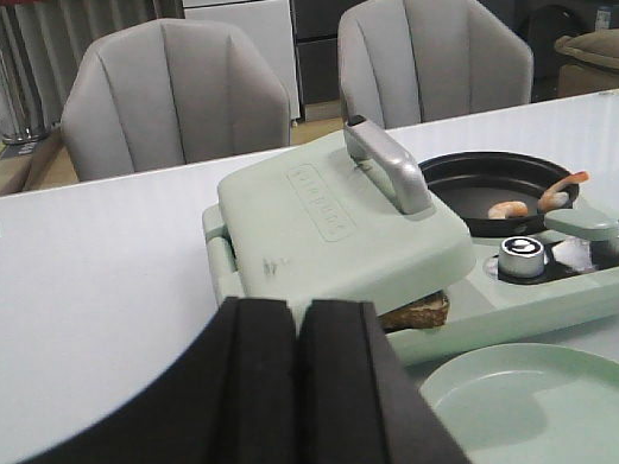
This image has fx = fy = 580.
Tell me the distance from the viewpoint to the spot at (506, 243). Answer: 47.0 centimeters.
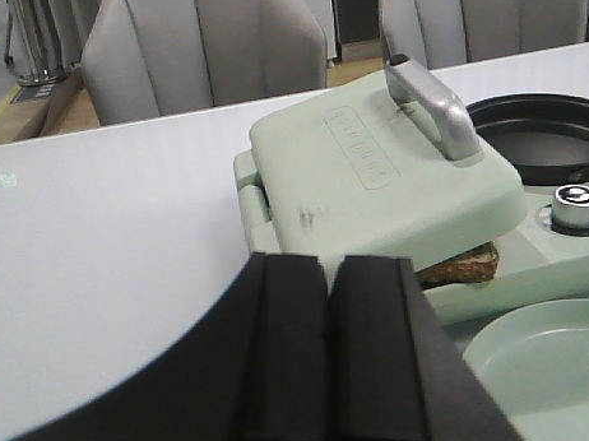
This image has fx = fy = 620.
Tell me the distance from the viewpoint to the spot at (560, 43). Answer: 132.6 centimeters.
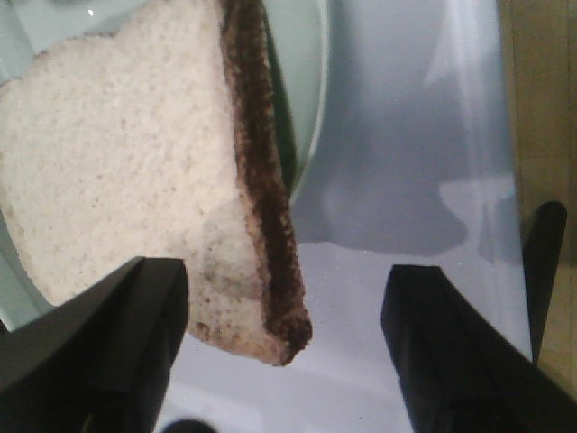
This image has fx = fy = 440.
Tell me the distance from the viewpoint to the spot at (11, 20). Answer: 17.8 centimeters.
